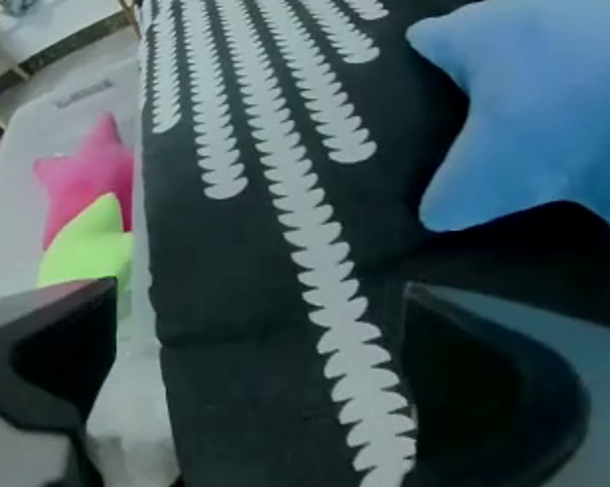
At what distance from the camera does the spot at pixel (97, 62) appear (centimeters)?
97.8 centimeters
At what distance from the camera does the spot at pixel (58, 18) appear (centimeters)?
83.6 centimeters
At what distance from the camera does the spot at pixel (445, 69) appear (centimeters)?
27.4 centimeters
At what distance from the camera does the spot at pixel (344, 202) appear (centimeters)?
27.2 centimeters
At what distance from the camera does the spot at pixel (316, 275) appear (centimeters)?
25.9 centimeters
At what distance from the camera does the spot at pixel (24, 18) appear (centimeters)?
74.9 centimeters
